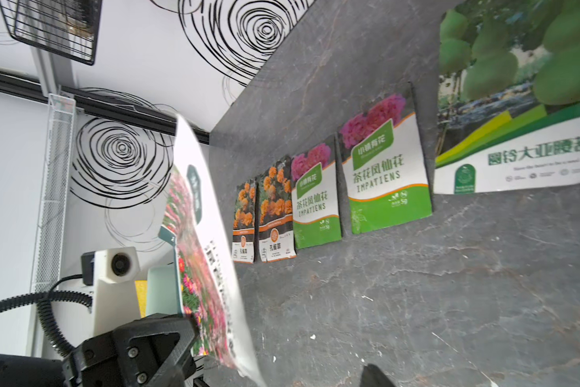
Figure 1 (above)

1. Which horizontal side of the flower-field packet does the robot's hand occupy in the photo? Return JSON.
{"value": "left"}
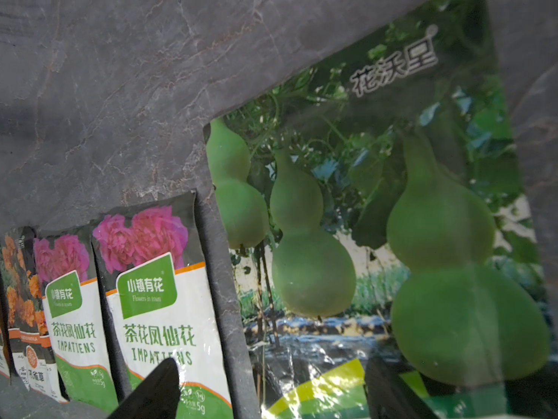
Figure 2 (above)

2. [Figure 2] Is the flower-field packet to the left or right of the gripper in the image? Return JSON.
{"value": "left"}
